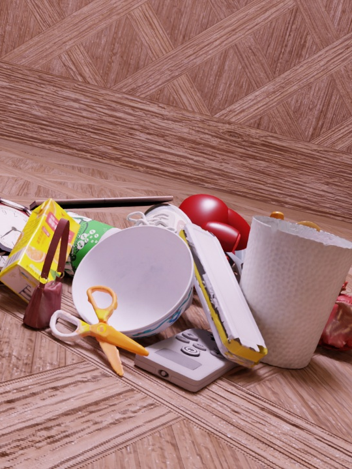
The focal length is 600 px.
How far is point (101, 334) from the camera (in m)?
0.61
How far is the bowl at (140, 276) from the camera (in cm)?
69.9
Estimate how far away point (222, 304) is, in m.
0.71
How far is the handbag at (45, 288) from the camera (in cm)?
65.0
